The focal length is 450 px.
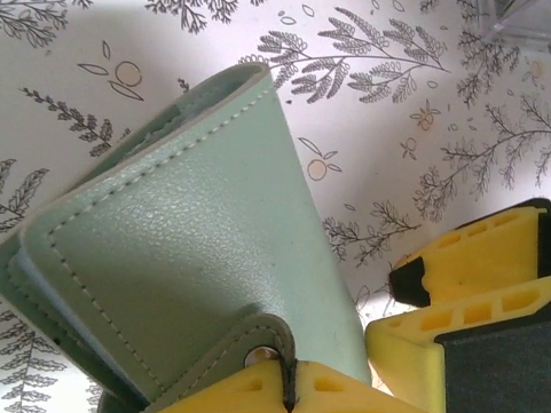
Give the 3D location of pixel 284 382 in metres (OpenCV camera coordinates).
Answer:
(0.002, 0.032, 0.079)

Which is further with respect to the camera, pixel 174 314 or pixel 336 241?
pixel 336 241

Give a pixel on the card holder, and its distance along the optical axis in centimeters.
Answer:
[196, 245], 8.8 centimeters

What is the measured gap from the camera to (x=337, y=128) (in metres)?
0.173

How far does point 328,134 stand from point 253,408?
12.0cm

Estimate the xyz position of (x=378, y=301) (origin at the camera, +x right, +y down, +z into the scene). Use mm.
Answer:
(43, 40, 186)

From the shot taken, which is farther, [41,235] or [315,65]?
[315,65]

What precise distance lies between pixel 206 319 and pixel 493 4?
0.688 ft

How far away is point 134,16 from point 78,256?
0.088 meters

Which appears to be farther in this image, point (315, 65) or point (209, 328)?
point (315, 65)

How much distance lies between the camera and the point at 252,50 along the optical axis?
0.153 meters

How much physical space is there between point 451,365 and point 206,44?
0.120 metres

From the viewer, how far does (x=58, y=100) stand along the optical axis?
12.3cm

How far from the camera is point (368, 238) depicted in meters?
0.182

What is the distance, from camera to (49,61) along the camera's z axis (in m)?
0.122

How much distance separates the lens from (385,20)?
18.5cm

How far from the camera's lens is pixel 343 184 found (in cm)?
17.5

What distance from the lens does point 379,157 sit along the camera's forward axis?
0.606ft
